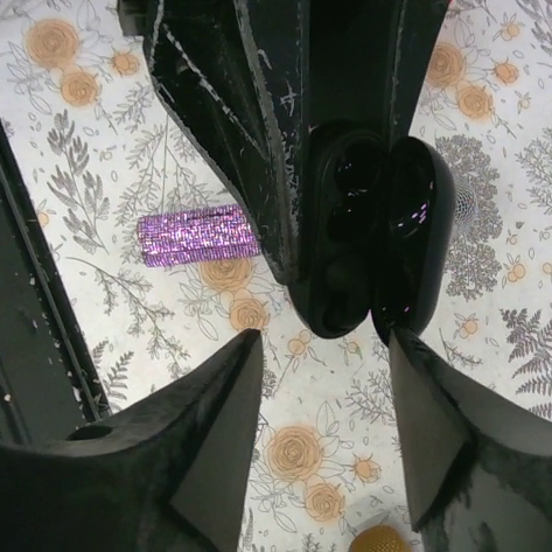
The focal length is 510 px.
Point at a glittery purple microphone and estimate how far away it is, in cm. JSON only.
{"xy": [197, 236], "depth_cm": 34.1}
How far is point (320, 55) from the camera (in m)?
0.159
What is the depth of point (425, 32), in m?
0.138
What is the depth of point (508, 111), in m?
0.412
